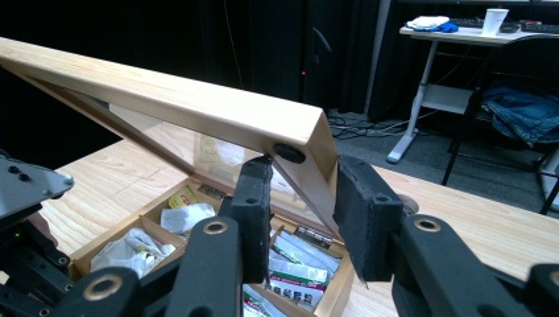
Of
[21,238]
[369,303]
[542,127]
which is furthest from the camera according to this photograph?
[542,127]

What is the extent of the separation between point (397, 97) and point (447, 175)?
0.970 meters

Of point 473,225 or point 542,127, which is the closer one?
point 473,225

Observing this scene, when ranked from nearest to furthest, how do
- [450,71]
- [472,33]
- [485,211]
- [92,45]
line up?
[485,211] → [92,45] → [472,33] → [450,71]

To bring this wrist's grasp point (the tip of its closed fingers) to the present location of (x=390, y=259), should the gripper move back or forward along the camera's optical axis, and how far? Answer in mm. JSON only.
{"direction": "back", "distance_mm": 38}

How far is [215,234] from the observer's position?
0.065 meters

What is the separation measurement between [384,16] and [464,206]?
6.643 ft

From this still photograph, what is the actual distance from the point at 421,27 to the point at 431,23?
0.212ft

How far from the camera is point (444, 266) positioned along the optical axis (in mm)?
55

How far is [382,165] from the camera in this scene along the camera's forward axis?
1780 mm

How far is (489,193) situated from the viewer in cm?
153.3

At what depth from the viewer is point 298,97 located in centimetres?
201.0

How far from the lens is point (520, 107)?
1.248 metres

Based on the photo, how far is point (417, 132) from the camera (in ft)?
6.946

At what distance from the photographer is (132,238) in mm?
289

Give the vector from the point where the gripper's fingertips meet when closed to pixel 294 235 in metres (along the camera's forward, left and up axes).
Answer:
(0.175, -0.007, -0.071)

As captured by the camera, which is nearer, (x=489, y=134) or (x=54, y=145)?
(x=54, y=145)

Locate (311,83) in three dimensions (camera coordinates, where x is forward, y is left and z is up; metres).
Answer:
(2.063, -0.236, 0.535)

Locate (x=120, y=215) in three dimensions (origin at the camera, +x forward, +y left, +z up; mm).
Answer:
(412, 229, -83)

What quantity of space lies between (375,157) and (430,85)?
0.560 meters

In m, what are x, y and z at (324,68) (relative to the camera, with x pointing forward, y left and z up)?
(2.148, -0.345, 0.676)

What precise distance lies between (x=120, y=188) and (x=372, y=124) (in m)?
2.091

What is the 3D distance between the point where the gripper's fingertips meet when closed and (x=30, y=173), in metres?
0.177

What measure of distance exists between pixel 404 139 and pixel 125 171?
1.797 meters

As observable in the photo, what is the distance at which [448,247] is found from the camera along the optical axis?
0.197 feet

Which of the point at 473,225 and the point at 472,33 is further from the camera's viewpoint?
the point at 472,33

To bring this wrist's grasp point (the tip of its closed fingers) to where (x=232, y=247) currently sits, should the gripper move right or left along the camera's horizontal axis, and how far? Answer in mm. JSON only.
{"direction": "left", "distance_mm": 19}
